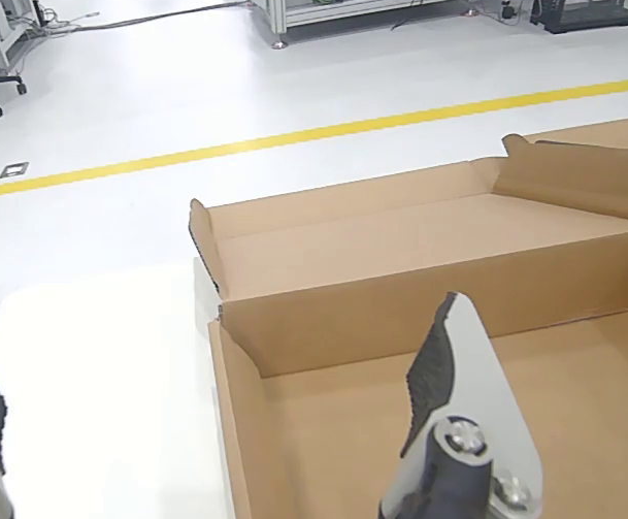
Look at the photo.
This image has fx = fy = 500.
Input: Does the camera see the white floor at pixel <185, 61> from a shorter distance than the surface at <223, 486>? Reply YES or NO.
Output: NO
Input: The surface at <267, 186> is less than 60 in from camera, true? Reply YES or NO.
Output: NO
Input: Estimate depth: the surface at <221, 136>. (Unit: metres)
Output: 2.208 m
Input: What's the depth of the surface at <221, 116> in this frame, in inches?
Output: 93.1 in
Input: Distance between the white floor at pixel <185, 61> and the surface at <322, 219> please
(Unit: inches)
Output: 109.2 in
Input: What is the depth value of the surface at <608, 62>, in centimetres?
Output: 257.3 cm
